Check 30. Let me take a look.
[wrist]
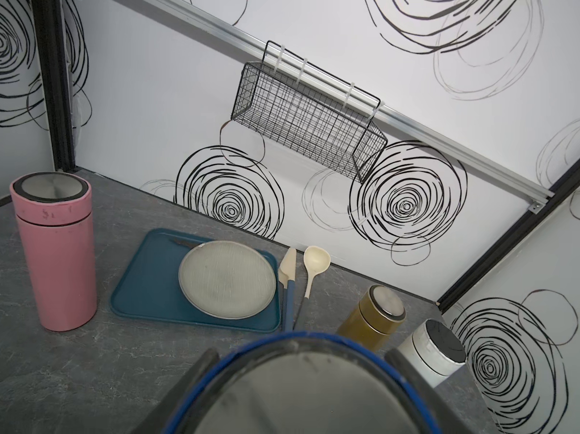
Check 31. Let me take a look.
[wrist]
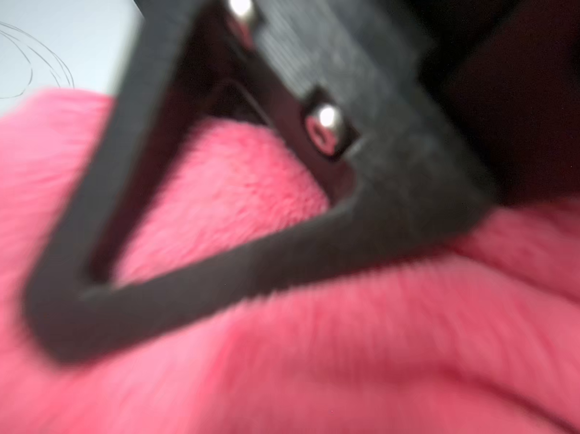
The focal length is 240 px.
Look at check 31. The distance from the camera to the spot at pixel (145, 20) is 54 mm.
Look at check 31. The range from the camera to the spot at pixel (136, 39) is 54 mm.
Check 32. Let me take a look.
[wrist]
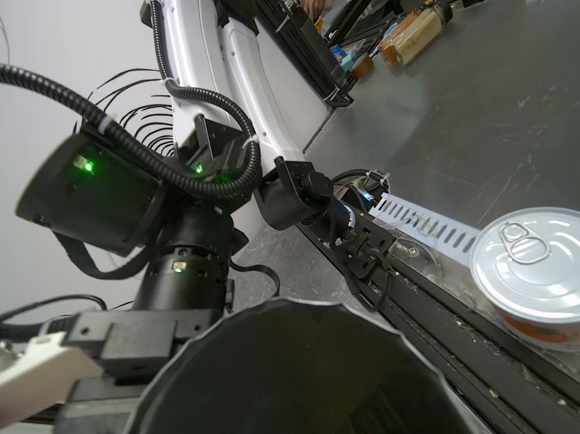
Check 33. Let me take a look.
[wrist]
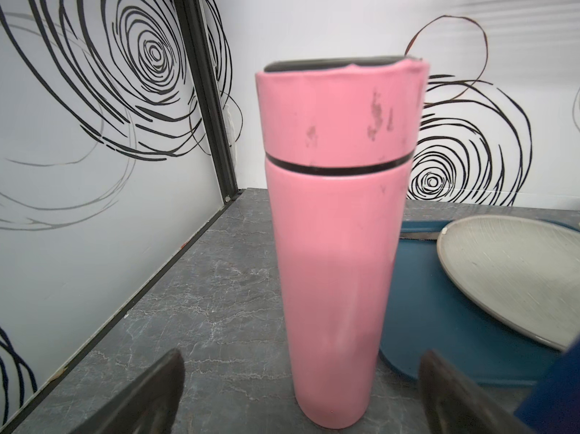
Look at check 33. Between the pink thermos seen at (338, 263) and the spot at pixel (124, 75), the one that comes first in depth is the pink thermos seen at (338, 263).
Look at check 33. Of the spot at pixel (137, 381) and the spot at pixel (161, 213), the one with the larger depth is the spot at pixel (161, 213).
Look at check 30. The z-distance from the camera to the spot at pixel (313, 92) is 538 mm.
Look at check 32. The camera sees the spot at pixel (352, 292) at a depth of 317 mm.
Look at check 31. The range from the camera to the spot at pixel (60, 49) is 559 mm.
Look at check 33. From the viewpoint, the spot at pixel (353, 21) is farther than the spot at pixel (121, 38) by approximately 53 mm.
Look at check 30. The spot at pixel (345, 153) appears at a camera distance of 613 mm.
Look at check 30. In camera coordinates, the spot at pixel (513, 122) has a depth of 537 mm.
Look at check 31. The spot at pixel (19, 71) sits 506 mm from the camera.
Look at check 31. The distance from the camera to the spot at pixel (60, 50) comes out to 559 mm.
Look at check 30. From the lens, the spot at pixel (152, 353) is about 393 mm away.
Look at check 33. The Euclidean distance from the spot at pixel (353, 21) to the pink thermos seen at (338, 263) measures 437 mm.
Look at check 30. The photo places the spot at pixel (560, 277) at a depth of 535 mm.
